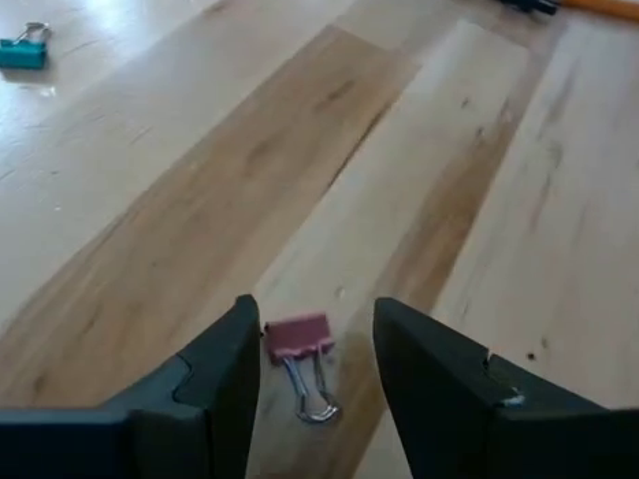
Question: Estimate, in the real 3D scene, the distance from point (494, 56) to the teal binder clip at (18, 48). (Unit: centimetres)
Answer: 18.9

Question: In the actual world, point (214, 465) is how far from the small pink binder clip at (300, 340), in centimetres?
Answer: 5.5

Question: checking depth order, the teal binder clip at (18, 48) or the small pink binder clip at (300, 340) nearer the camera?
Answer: small pink binder clip

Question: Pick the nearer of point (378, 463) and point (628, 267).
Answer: point (378, 463)

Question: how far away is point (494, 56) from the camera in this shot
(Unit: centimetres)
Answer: 20.1

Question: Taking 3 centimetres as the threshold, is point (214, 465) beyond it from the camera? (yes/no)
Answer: yes

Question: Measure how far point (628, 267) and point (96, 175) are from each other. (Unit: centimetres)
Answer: 17.0

